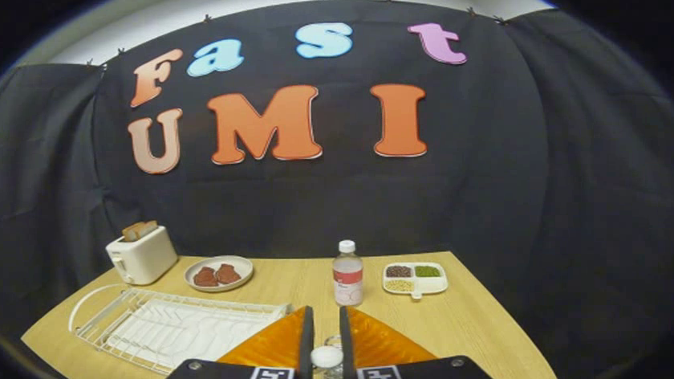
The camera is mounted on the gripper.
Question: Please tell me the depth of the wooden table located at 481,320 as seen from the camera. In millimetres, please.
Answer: ~414 mm.

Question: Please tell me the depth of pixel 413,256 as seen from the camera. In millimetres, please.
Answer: ~732 mm.

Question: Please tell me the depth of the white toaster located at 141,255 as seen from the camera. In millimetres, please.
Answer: ~534 mm.

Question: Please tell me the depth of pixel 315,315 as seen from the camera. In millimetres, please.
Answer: ~482 mm.

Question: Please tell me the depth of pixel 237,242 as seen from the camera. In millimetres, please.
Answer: ~786 mm.

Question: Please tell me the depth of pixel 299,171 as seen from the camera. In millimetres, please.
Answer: ~729 mm.

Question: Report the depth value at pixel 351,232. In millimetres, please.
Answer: ~759 mm.

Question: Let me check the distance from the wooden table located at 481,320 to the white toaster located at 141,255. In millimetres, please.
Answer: ~835 mm.

